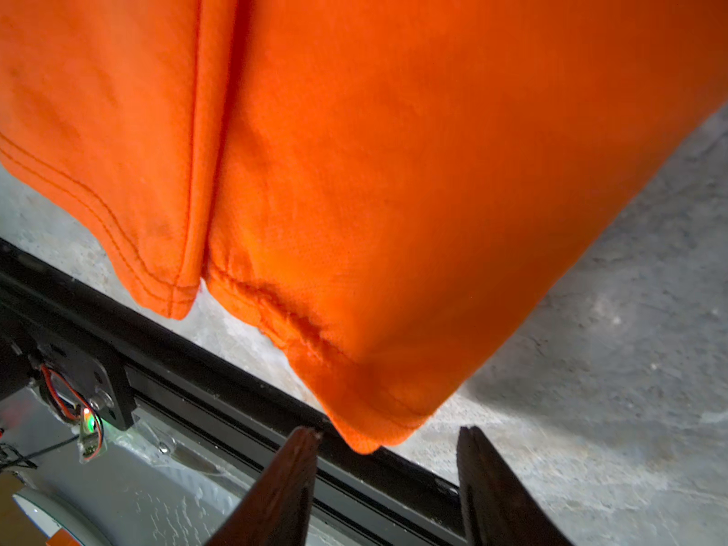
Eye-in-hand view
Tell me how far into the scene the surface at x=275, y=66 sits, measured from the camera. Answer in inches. Somewhere near 3.2 in.
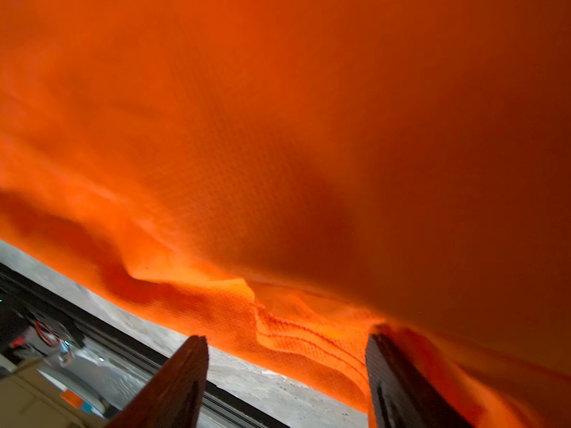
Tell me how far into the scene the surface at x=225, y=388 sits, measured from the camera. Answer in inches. Somewhere near 8.5 in.
